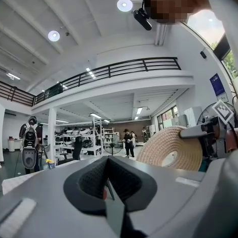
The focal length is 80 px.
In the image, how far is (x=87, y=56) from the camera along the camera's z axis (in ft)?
9.861

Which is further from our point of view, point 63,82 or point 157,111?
point 157,111

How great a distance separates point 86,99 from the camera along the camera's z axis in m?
2.381

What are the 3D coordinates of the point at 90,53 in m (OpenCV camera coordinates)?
(-1.306, -3.276, 2.923)

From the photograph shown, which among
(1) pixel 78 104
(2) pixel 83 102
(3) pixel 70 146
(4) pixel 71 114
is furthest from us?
(4) pixel 71 114

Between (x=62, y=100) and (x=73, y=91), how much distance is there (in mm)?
641

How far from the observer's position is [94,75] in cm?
264.7

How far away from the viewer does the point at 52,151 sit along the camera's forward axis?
222.5 centimetres

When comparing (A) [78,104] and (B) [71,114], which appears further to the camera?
(B) [71,114]

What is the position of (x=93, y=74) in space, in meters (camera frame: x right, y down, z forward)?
(-0.963, -1.758, 2.658)

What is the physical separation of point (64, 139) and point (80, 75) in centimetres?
303.1

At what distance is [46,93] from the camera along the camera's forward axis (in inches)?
116.80

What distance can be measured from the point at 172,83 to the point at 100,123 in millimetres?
2686

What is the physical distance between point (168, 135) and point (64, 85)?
4.139 metres

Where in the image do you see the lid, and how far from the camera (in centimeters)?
[169, 151], 19.1 centimeters

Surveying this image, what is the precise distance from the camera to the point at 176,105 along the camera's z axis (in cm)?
314.0

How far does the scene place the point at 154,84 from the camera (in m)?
2.009

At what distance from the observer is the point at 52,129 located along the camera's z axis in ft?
7.947
